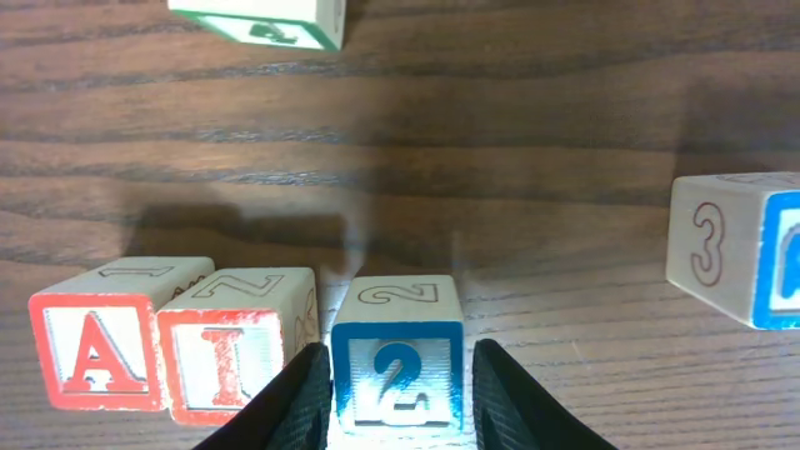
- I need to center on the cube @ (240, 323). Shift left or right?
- Left.
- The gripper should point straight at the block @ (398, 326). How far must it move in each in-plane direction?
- 0.1 centimeters right, then 1.5 centimeters up.
